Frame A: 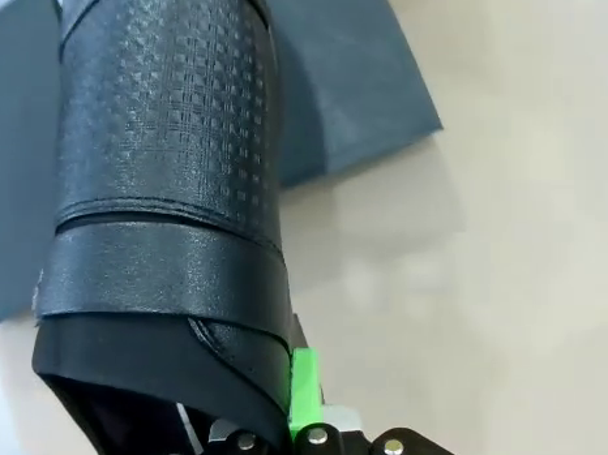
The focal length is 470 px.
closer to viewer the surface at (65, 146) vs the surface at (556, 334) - The surface at (65, 146).
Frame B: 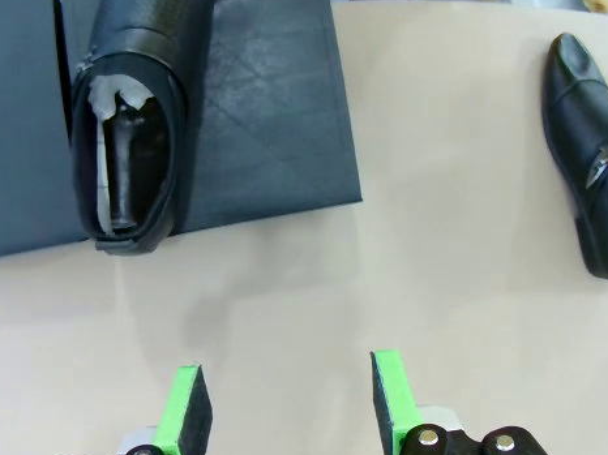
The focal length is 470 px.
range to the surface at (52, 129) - 34.0 centimetres.
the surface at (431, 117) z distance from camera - 45.1 centimetres.
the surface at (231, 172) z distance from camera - 36.3 centimetres.
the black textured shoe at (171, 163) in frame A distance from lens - 11.0 centimetres.
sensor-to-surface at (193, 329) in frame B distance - 41.8 centimetres.
